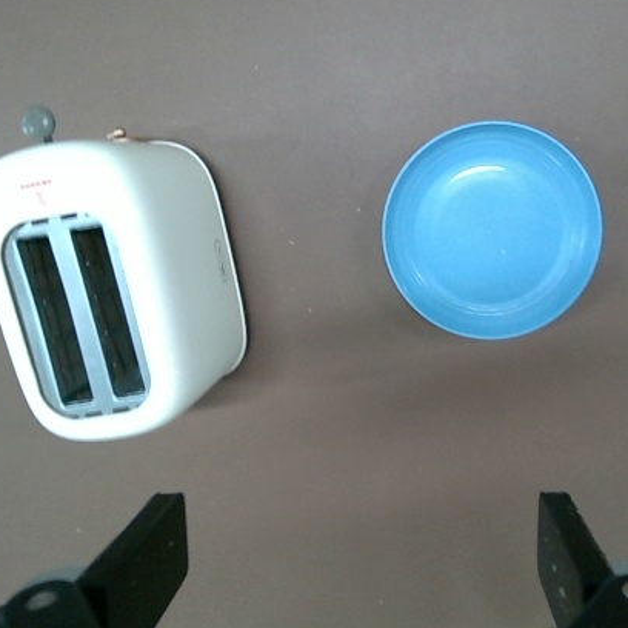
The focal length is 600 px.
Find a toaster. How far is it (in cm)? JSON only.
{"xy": [105, 240], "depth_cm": 45.1}
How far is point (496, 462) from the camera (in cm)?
60.7
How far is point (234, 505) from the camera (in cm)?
63.2
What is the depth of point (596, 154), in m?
0.550
